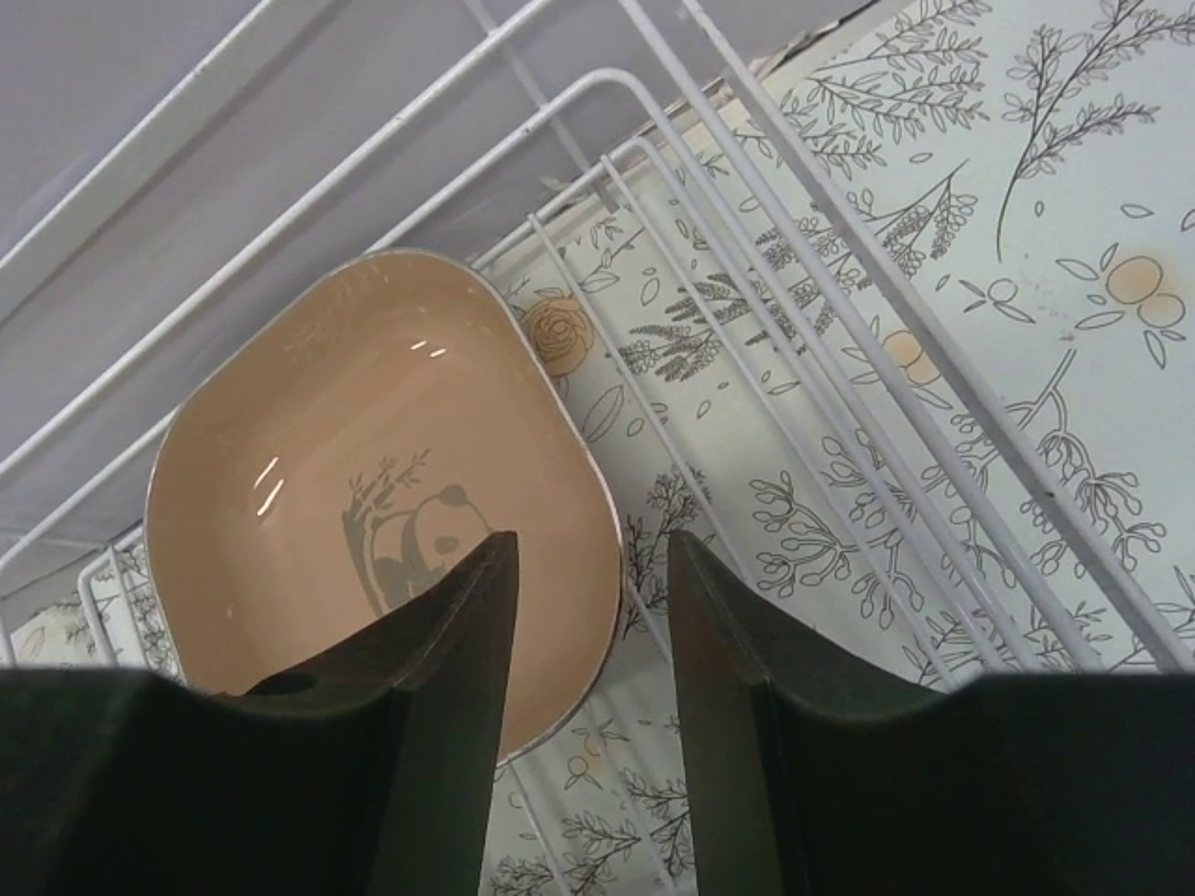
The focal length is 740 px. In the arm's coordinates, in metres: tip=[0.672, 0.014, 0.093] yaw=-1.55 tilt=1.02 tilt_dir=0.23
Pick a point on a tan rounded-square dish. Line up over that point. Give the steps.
Tan rounded-square dish: pixel (387, 428)
Spot straight below the gripper: (625, 549)
Error right in the image ≈ -0.092 m
Error up in the image ≈ 0.038 m
Image right, in the arm's axes = (cos(yaw), sin(yaw)) = (cos(-1.55), sin(-1.55)) = (0.021, -1.000)
Image up, in the arm's axes = (-sin(yaw), cos(yaw)) = (1.000, 0.021)
Move = error right × image right + error up × image up = -0.092 × (0.021, -1.000) + 0.038 × (1.000, 0.021) = (0.036, 0.093) m
Target = tip + move = (0.672, 0.014) + (0.036, 0.093) = (0.708, 0.107) m
Distance to move = √(0.036² + 0.093²) = 0.100 m
Lined up before moving (within 0.02 m)? 0.100 ≥ 0.02, so no
